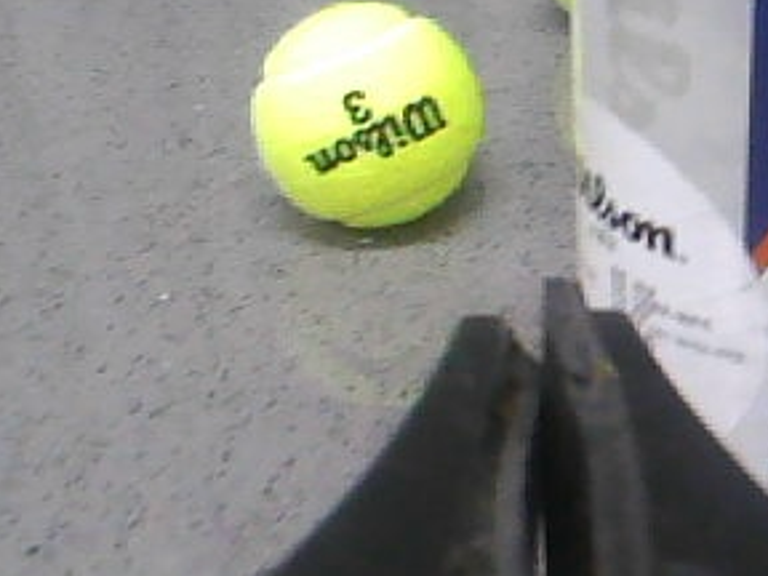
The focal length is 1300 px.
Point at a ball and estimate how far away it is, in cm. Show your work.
Pixel: (369, 105)
Edge pixels: (263, 79), (473, 149)
Size in pixels = √((473 − 263)² + (149 − 79)²) = 221 px
Real size ≈ 6.4 cm
Depth = focal length × real size / size in pixels = 1300 × 6.4 / 221 = 37.6 cm
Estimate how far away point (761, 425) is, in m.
0.222
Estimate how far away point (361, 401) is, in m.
0.318
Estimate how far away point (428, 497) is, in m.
0.085
